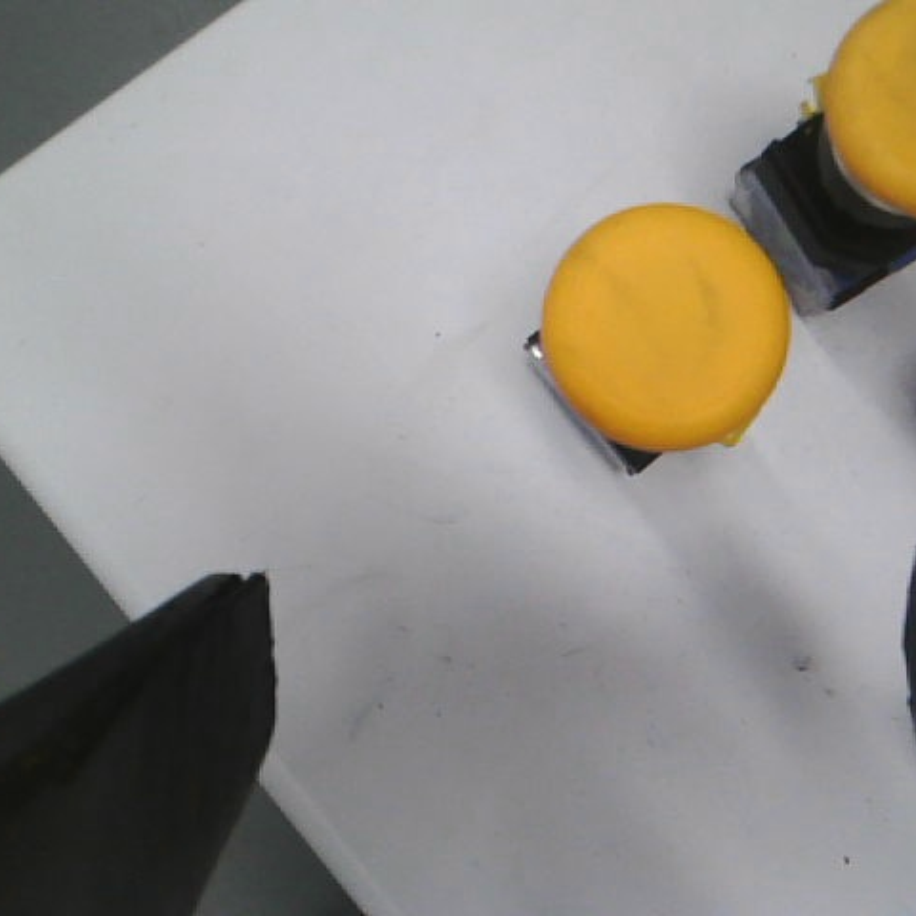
The real-world width of the yellow button near [665, 333] is close to 4cm.
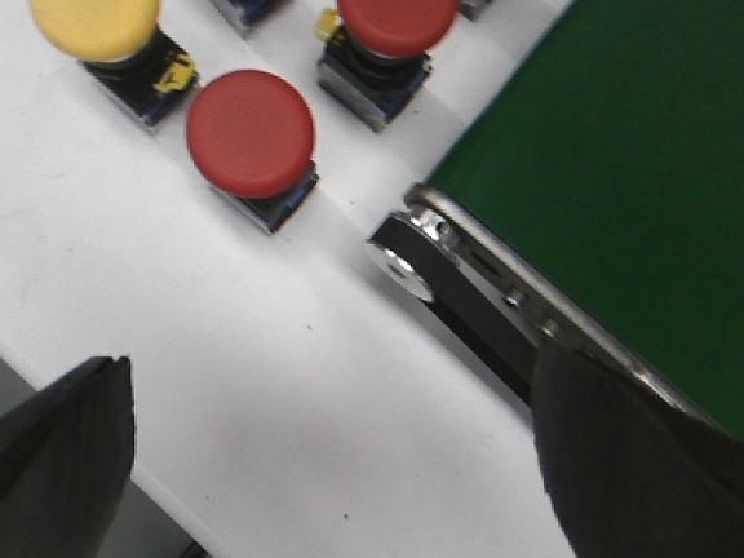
The real-world width of the red button near [251, 136] is close to 4cm.
